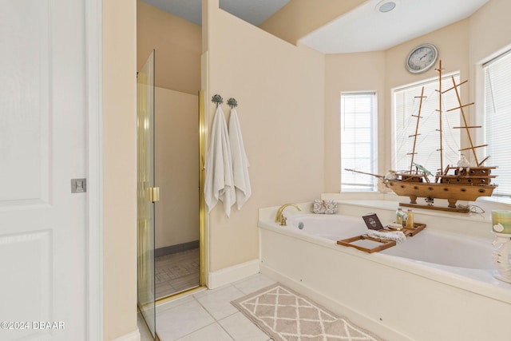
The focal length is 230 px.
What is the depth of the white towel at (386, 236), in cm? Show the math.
Endpoints: (366, 234), (406, 236)
True span: about 32.3 cm
Span in the image = sqrt((406 - 366)^2 + (236 - 234)^2) = 40 px
Depth = focal length * true span / span in the image = 230 * 32.3 / 40 = 185.7 cm
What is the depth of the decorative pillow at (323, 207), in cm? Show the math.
Endpoints: (312, 206), (337, 207)
True span: about 32.9 cm
Span in the image = sqrt((337 - 312)^2 + (207 - 206)^2) = 25 px
Depth = focal length * true span / span in the image = 230 * 32.9 / 25 = 302.7 cm
